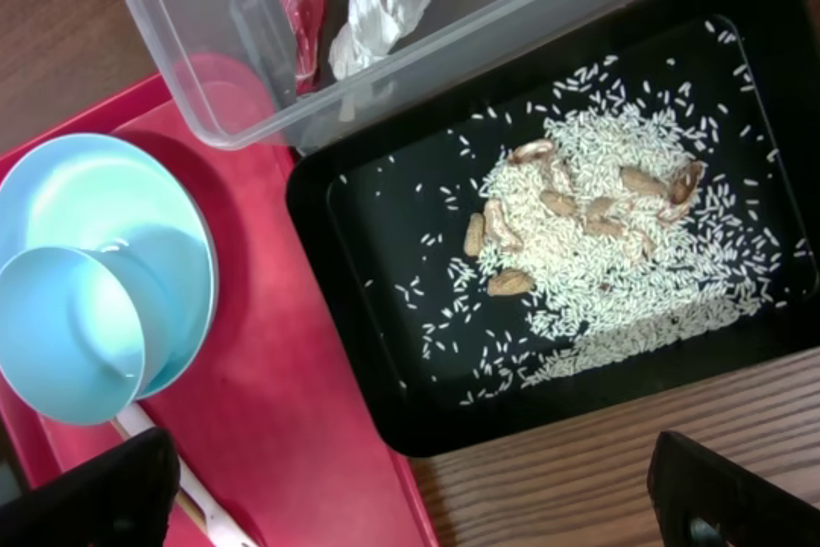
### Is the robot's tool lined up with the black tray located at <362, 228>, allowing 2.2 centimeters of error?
no

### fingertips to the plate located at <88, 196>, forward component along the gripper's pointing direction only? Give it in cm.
26.2 centimeters

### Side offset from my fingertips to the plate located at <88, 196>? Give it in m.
left 0.230 meters

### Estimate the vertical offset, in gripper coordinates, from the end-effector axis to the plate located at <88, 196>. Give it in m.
down 0.023 meters

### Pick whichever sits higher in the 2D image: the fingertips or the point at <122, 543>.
the fingertips

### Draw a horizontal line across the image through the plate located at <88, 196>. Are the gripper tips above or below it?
below

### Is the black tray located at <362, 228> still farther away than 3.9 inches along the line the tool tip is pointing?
yes

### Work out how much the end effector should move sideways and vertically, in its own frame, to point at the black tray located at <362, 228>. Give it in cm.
left 3.4 centimeters, down 3.4 centimeters

